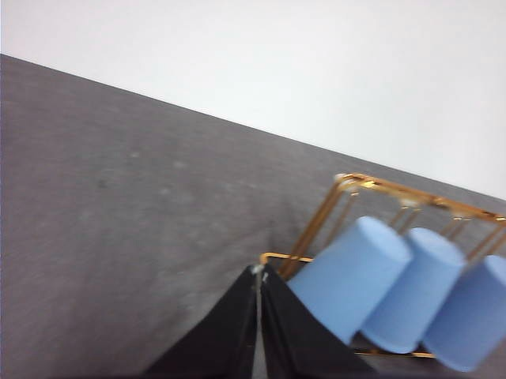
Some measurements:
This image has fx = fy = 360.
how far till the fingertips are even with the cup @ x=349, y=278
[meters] Approx. 0.168 meters.
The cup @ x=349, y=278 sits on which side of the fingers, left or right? Right.
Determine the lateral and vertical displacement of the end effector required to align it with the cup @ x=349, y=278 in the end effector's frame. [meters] Right by 0.079 meters / down by 0.115 meters.
